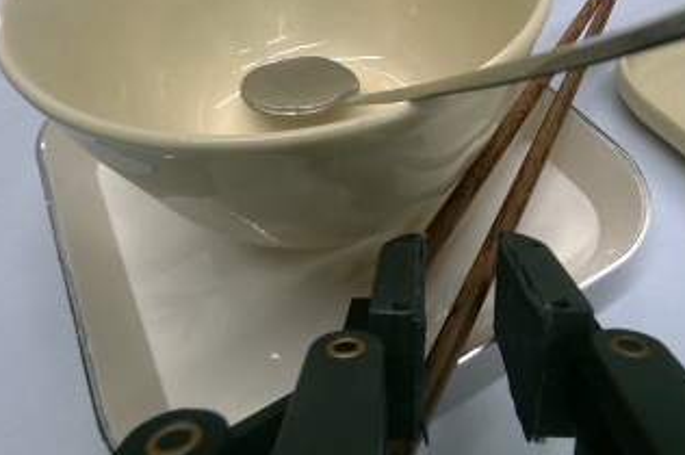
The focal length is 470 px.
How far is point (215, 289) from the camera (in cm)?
13.4
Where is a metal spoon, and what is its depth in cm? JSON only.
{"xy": [302, 85], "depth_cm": 15.1}
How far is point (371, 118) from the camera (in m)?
0.075
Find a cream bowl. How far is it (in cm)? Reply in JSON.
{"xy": [126, 57], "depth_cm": 12.8}
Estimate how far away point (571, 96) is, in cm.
15.7
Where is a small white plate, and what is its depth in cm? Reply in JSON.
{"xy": [207, 308], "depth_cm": 13.1}
